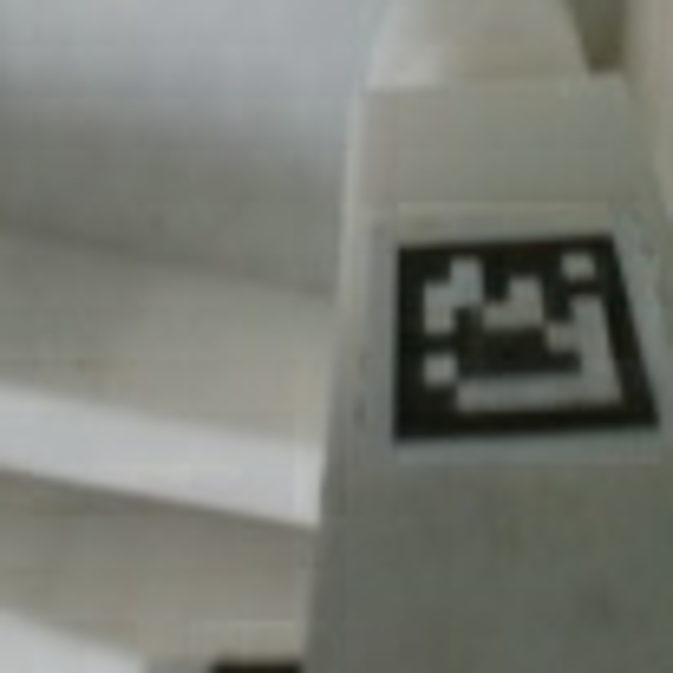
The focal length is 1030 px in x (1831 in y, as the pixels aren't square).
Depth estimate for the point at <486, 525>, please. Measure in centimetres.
approx. 7.1 centimetres

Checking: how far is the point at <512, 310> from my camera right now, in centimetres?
approx. 8.5 centimetres

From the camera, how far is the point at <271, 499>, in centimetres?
approx. 14.4 centimetres

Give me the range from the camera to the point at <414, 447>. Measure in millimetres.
approx. 77 millimetres

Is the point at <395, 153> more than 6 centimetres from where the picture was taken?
yes

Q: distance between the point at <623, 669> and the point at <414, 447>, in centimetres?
approx. 1.9 centimetres

